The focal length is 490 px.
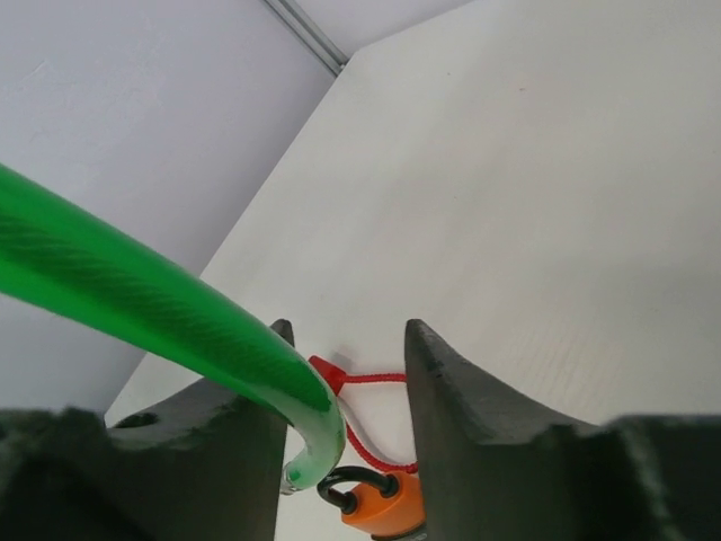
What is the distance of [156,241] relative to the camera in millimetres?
759

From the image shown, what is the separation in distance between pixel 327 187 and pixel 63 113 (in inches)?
16.03

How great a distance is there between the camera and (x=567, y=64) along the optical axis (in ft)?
1.273

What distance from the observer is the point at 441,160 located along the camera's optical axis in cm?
43.9

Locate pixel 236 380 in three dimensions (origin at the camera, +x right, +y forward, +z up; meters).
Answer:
(-0.020, 0.077, -0.018)

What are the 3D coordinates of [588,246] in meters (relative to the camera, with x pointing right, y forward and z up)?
(0.131, 0.280, 0.014)

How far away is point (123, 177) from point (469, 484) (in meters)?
0.773

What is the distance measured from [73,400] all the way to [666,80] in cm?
82.5

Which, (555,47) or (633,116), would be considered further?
(555,47)

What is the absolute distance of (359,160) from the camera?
0.560 metres

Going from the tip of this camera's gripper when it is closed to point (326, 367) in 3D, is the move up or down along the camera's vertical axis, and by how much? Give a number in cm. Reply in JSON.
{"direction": "down", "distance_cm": 5.4}

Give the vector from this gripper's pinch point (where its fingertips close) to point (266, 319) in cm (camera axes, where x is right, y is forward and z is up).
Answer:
(-9.4, 35.5, -3.3)

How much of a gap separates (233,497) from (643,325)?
0.223 meters

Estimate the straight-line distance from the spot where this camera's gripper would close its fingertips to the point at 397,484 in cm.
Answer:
12.4

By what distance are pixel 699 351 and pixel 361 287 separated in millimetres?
252

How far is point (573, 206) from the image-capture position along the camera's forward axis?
0.996 feet

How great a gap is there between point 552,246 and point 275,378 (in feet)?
0.838

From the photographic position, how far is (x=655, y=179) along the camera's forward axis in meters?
0.274

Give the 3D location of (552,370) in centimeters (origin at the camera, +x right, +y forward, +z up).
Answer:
(9.9, 25.2, -5.2)

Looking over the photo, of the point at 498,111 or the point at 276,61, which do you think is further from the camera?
the point at 276,61

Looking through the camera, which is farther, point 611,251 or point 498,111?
point 498,111

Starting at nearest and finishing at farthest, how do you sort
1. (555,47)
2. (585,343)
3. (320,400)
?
(320,400) < (585,343) < (555,47)

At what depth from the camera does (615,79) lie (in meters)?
0.341

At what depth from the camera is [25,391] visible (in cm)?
69.4

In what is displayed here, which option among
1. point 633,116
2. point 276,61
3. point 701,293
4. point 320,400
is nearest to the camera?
point 320,400

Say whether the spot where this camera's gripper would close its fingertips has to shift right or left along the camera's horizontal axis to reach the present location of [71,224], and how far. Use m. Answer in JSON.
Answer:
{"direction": "left", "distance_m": 0.029}

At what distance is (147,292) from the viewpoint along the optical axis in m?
0.061
